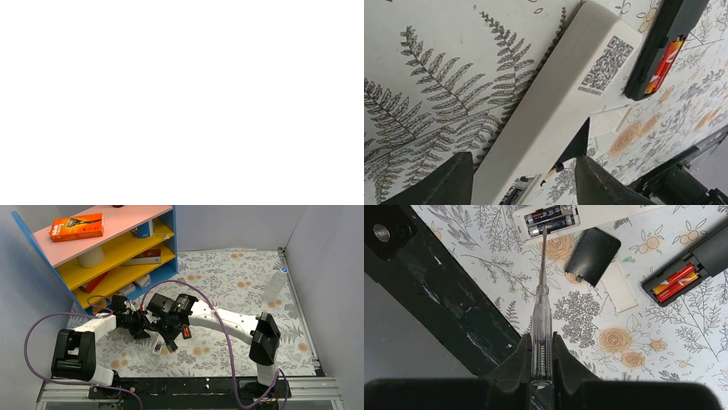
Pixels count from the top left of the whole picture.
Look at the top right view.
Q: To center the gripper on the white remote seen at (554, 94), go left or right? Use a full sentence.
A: To bring the tool in line with the white remote seen at (554, 94), nudge it right.
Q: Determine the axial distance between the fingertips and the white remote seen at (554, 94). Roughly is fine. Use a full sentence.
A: The along-axis distance from the fingertips to the white remote seen at (554, 94) works out to 0.03 meters.
